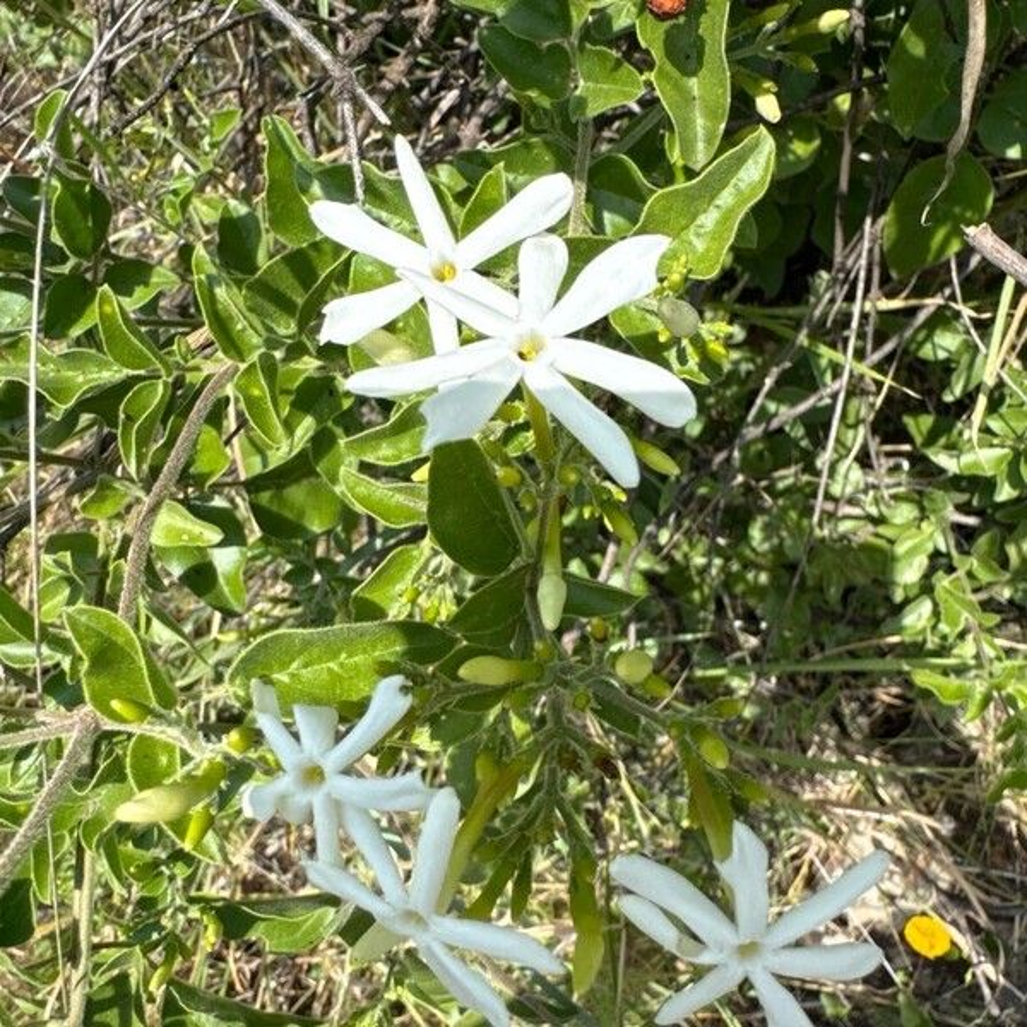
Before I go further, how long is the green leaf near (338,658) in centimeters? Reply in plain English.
Roughly 2 centimeters.
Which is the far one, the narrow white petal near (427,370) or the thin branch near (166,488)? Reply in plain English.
That would be the thin branch.
